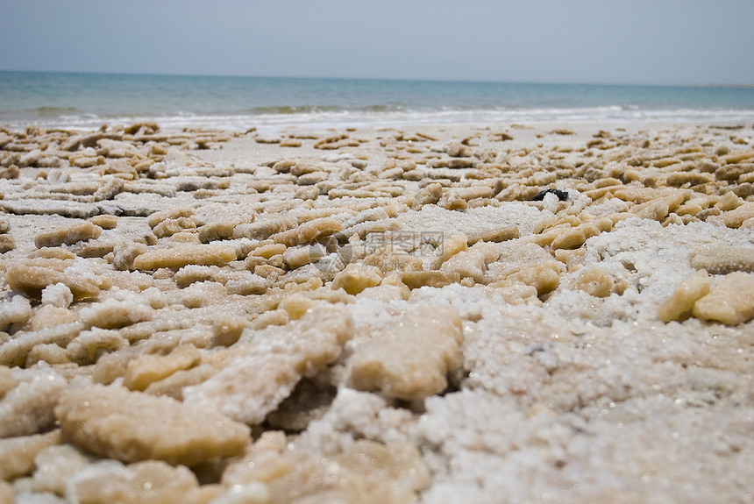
### Tell me: the spot at (616, 386) or the salt-encrusted pebble at (146, 427), which is nearer the camera?
the salt-encrusted pebble at (146, 427)

### Tell me: the spot at (597, 309) or the spot at (372, 422), which is nearer the camera?
the spot at (372, 422)

### Looking at this photo, what's the depth of the spot at (279, 372)?
39.5 cm

### How far is the salt-encrusted pebble at (146, 427) from the spot at (372, 422)?
13.8 cm

### Please determine how far apart the spot at (597, 309) and the spot at (616, 386) are.
11.1 cm

